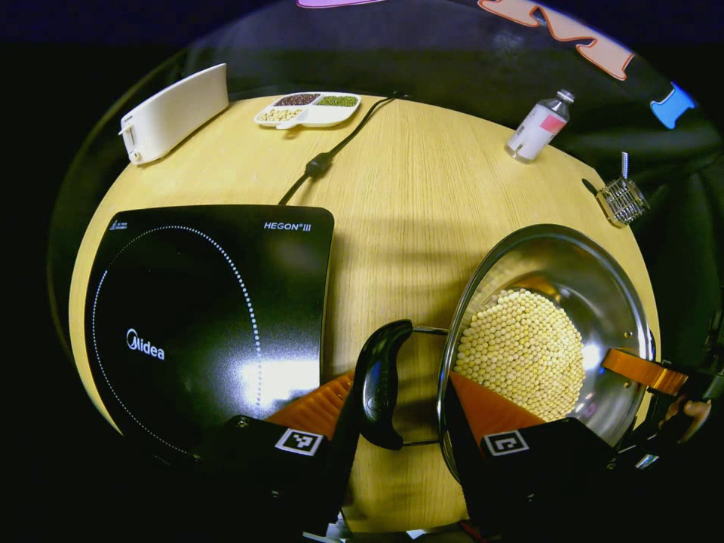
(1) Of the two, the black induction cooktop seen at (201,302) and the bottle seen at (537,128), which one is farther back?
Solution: The bottle.
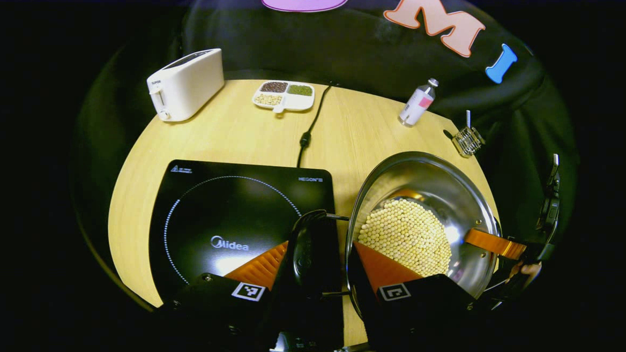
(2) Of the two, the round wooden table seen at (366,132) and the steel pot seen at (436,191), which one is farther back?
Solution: The round wooden table.
